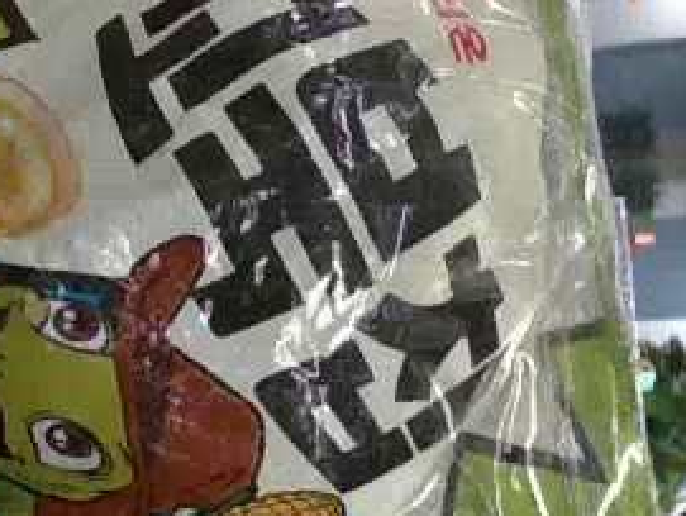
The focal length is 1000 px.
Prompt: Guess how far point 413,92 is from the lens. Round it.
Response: 17 centimeters.

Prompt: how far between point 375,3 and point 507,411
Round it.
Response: 7 centimeters.

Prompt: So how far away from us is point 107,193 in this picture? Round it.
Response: 16 centimeters.

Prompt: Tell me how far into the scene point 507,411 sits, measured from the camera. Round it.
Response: 17 centimeters.

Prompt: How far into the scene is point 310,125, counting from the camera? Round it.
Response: 16 centimeters.

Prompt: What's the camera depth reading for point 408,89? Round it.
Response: 17 centimeters.

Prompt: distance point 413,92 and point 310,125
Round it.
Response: 2 centimeters.

